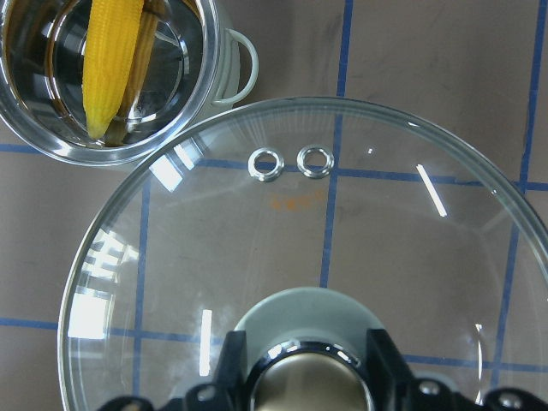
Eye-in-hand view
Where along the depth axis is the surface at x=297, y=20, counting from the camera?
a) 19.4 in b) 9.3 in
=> a
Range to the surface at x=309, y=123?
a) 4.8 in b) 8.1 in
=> b
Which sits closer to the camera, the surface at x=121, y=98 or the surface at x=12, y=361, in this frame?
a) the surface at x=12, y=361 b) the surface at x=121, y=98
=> b
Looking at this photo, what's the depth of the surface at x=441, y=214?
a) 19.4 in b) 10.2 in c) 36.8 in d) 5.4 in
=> a
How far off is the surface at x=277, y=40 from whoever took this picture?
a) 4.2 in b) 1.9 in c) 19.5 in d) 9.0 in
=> c
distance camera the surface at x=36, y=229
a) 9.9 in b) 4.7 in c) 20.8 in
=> c
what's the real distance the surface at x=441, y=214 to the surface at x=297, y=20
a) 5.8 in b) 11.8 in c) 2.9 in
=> b
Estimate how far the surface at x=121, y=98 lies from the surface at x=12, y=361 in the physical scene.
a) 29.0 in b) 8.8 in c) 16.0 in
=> c
